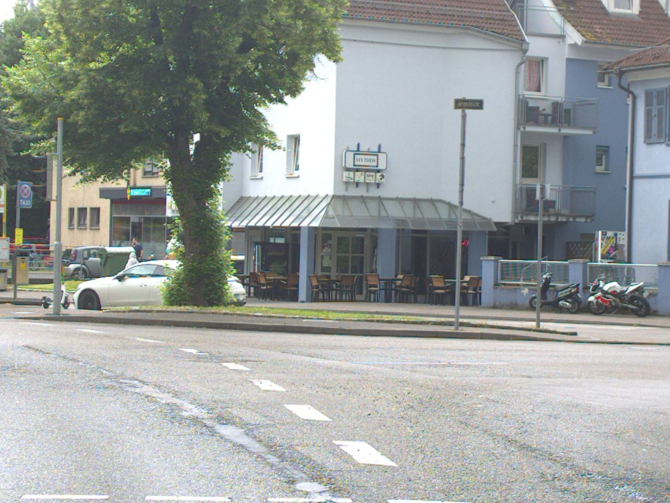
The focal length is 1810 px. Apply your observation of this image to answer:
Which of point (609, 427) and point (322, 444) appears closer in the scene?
point (322, 444)

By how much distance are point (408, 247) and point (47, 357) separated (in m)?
35.5

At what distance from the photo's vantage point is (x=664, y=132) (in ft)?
178

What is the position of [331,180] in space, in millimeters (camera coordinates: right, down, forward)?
(-99, -2251, 57556)

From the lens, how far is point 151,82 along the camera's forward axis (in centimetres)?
3914

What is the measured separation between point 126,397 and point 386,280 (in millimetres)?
38170

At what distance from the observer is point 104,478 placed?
37.5 feet

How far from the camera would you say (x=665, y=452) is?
1414 cm

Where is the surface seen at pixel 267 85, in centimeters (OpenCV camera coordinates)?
(-147, -356, 3919)

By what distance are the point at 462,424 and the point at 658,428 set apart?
70.9 inches

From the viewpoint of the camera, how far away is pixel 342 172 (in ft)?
187

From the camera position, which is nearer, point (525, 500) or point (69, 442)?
point (525, 500)

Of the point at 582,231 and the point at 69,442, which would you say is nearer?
the point at 69,442

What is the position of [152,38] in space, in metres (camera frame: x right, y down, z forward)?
(-3.82, -4.43, 37.88)

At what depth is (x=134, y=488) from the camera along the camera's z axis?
35.7 feet

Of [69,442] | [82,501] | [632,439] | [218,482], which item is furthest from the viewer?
[632,439]

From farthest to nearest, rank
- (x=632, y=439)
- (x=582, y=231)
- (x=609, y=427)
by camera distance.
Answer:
(x=582, y=231), (x=609, y=427), (x=632, y=439)

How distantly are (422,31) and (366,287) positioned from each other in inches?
325

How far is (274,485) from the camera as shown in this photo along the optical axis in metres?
11.3

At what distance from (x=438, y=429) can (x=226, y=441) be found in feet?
7.16

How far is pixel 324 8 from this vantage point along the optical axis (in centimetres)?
3434

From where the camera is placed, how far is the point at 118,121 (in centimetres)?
3766

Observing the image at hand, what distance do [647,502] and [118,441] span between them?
415 cm
